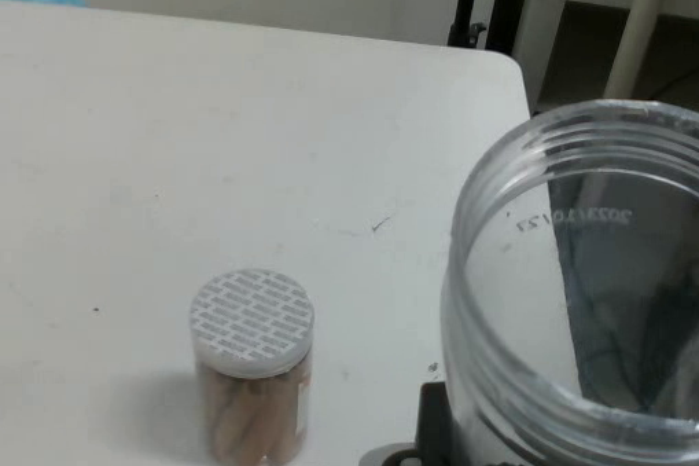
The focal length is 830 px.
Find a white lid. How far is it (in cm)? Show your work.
Pixel: (251, 316)
Opposite edges: (190, 324), (312, 324)
Apparent span = 312 - 190 = 122 px
Actual span ≈ 6.1 cm
Distance from the camera = focal length × actual span / apparent span = 830 × 6.1 / 122 = 41.5 cm
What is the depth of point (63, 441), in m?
0.50
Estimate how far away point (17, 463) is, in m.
0.49
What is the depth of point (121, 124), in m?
0.69
